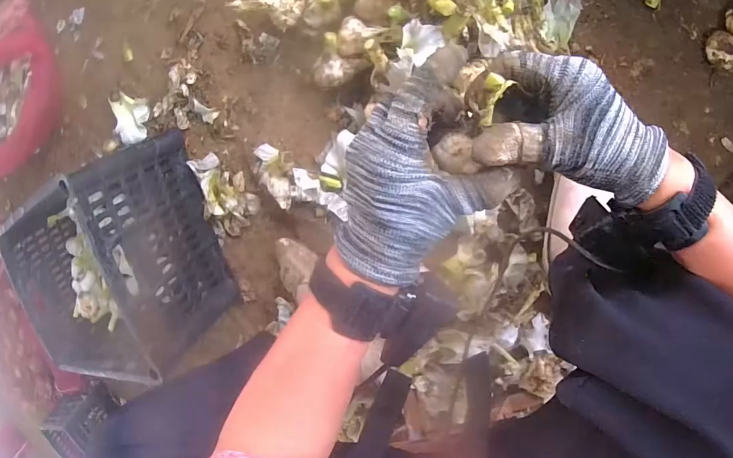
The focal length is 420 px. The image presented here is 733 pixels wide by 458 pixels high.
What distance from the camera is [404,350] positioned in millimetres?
570

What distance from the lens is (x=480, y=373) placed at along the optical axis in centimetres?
58.9

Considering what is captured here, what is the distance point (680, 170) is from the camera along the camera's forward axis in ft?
0.623

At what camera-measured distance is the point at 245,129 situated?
543mm

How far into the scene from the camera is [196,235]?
1.922 feet

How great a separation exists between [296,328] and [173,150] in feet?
1.347

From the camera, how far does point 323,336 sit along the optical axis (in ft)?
0.856

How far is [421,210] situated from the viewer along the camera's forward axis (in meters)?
0.234

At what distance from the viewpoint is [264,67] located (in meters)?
0.507

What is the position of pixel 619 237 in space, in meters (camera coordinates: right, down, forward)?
(0.165, 0.004, 0.237)

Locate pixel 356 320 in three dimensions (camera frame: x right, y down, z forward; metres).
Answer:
(-0.007, 0.056, 0.254)

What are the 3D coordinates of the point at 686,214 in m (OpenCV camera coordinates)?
(0.183, -0.012, 0.188)

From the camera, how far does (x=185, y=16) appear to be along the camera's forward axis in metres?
0.504
